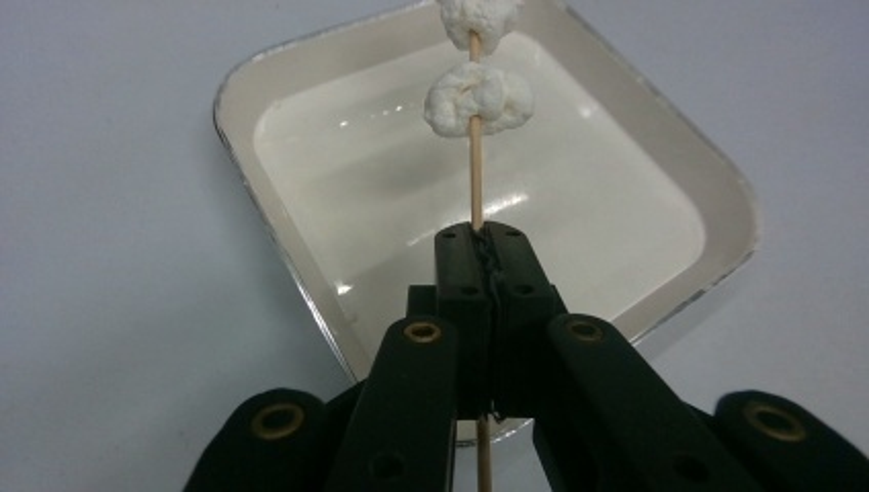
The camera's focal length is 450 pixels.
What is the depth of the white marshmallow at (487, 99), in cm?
10.0
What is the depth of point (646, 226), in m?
0.163
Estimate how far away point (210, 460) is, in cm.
5.1
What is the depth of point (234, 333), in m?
0.134
